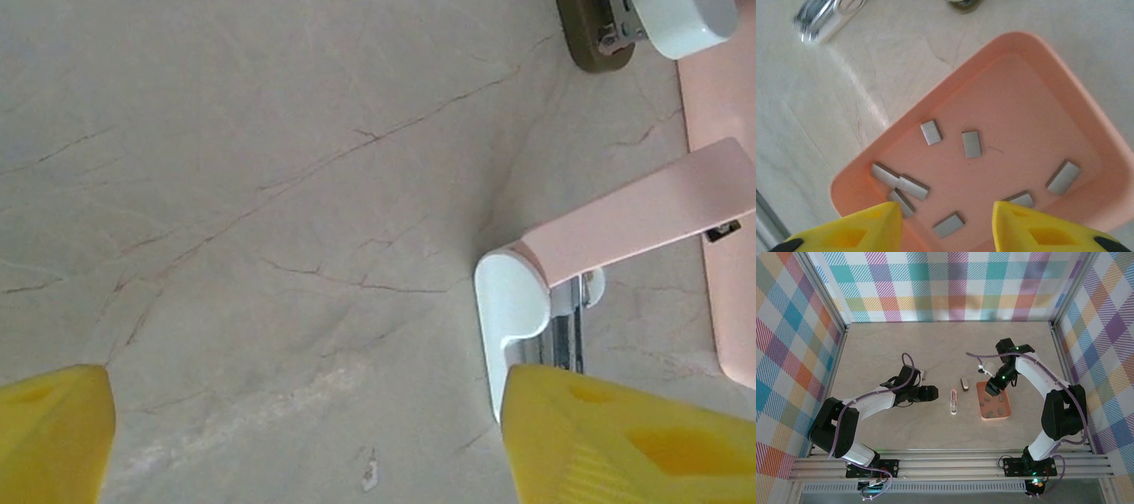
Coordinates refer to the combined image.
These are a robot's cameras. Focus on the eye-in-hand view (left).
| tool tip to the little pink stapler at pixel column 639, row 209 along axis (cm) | 4.4 |
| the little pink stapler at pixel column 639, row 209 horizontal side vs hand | right |
